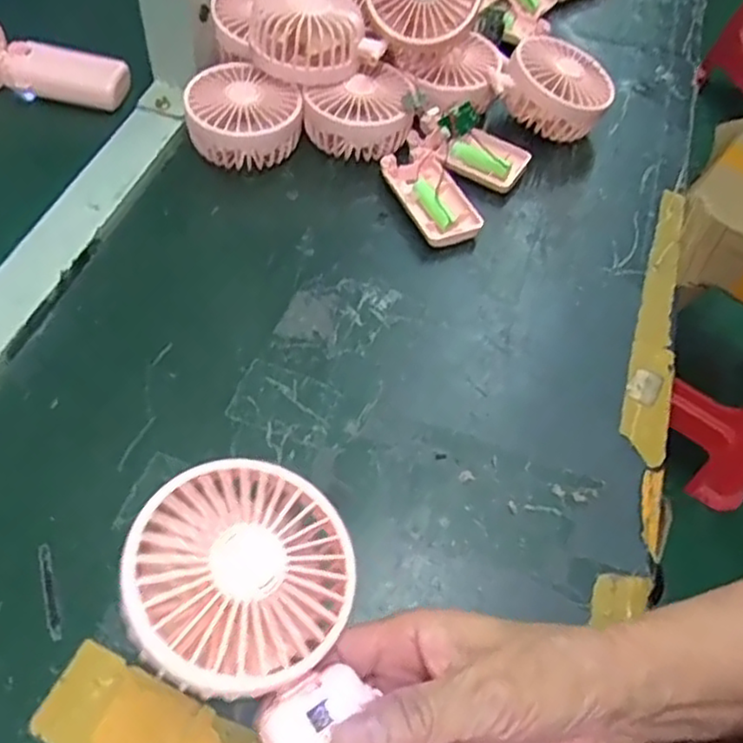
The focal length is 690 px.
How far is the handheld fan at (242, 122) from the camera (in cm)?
53.1
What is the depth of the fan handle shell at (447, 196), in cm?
51.6
